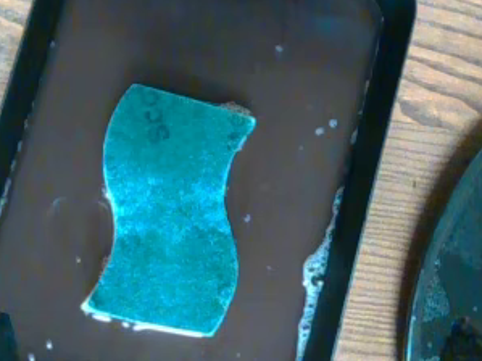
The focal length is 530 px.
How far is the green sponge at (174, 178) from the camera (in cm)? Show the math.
Real size ≈ 12.4 cm
Opposite edges: (155, 327), (185, 97)
Apparent size = √((185 − 155)² + (327 − 97)²) = 232 px
Distance = focal length × real size / apparent size = 530 × 12.4 / 232 = 28.3 cm
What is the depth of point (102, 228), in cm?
27.6
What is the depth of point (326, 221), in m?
0.294
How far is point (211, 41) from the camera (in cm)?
29.0
